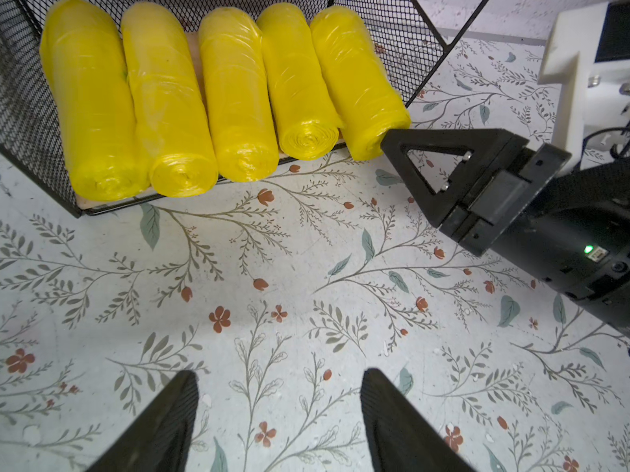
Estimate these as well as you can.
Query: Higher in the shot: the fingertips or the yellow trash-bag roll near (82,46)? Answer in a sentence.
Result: The yellow trash-bag roll near (82,46) is higher in the shot.
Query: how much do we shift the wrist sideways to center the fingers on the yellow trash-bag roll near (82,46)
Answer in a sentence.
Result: The side-to-side move that centers the gripper on the yellow trash-bag roll near (82,46) is 14.0 centimeters left.
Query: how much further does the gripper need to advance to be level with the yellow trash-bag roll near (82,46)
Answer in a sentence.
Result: Measured along the approach axis, the fingertips are short of the yellow trash-bag roll near (82,46) by 15.5 centimeters.
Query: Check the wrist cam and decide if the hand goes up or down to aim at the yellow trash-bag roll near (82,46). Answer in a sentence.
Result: Going by the hand-eye camera, the hand must shift toward the yellow trash-bag roll near (82,46) up.
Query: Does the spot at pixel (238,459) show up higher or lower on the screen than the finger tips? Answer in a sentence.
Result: In the photo, the spot at pixel (238,459) appears lower than the finger tips.
